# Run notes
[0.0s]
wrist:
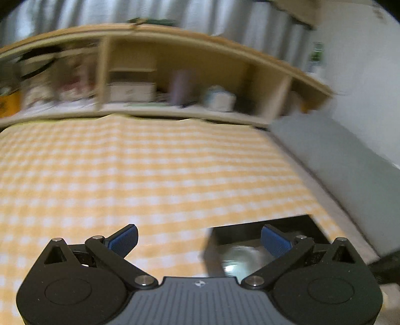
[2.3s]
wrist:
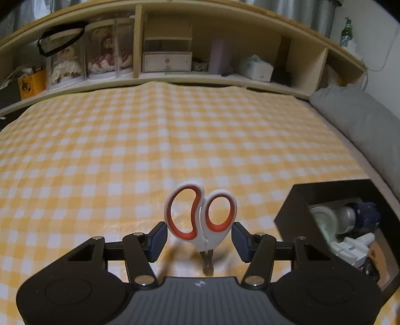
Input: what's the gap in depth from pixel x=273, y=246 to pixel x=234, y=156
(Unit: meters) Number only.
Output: 0.228
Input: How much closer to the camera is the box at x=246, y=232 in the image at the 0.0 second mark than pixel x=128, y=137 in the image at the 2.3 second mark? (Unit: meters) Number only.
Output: 0.049
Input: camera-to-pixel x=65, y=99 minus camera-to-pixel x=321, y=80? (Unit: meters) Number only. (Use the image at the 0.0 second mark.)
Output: -0.178
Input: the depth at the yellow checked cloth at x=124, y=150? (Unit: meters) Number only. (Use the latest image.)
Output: 0.288
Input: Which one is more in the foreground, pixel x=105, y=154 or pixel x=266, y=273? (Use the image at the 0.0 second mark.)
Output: pixel x=266, y=273
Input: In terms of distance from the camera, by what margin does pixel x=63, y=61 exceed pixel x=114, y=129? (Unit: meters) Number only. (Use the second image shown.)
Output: 0.090
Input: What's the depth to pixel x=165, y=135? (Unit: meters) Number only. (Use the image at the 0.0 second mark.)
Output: 0.502
